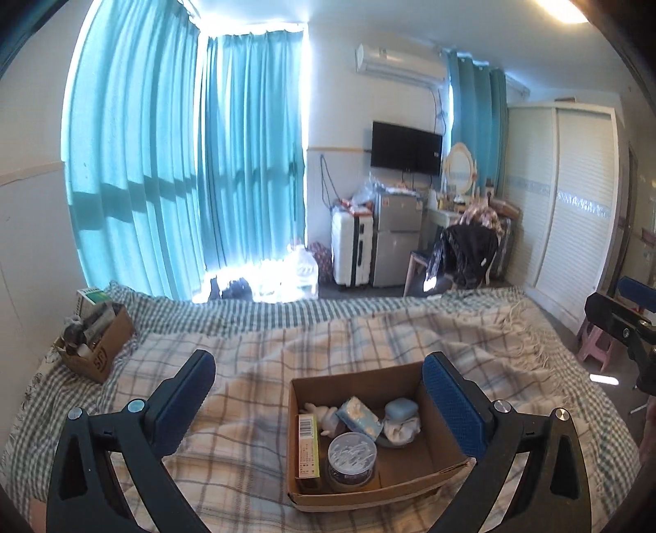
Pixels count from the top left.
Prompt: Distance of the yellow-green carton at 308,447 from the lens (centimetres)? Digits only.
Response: 28

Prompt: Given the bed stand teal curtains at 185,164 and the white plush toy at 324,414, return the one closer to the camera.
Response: white plush toy

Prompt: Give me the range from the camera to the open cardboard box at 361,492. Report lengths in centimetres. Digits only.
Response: 19

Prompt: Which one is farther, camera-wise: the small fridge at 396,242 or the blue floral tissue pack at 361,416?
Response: small fridge

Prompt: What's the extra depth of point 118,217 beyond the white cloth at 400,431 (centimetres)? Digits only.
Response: 51

